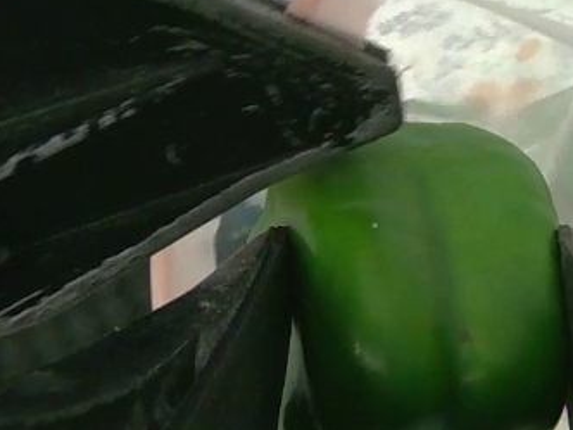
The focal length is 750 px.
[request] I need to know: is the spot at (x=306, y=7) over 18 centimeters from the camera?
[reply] No.
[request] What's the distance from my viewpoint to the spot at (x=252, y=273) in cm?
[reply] 12.1 centimeters.
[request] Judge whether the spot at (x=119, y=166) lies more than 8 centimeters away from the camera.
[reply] Yes.
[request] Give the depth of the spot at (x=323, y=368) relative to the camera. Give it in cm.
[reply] 12.3 centimeters.
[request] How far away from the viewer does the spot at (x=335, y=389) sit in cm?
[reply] 12.1 centimeters.
